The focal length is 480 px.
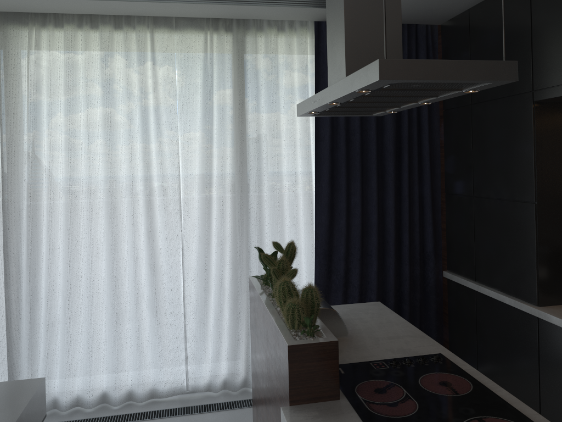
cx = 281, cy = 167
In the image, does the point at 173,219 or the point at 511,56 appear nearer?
the point at 511,56

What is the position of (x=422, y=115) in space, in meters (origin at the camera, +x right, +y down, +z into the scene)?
(1.04, -0.38, 3.56)

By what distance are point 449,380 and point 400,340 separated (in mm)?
424

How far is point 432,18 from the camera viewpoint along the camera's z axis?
133 inches

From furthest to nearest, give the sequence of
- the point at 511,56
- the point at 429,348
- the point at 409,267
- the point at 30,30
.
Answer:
the point at 409,267 → the point at 30,30 → the point at 511,56 → the point at 429,348

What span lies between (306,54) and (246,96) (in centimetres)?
52

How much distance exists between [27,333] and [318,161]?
2188 millimetres

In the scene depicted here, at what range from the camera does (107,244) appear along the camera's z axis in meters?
3.20

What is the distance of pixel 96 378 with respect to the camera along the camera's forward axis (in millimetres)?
3174

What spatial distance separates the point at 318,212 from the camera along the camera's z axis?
3403mm

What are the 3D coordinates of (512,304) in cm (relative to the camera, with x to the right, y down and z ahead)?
(132, 78, 277)

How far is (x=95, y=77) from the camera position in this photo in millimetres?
3206

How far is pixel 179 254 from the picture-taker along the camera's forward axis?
3273 millimetres

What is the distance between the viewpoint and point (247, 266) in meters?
3.38

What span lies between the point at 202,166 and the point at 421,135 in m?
1.61

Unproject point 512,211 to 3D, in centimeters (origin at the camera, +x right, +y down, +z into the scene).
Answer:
(133, 25, 280)

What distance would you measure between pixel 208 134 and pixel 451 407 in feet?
7.25

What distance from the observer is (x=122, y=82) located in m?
3.24

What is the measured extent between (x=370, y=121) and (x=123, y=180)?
69.2 inches

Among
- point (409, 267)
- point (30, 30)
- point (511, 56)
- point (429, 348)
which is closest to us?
point (429, 348)

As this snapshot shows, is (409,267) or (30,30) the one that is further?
(409,267)

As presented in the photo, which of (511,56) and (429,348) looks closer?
(429,348)

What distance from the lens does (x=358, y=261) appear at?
135 inches
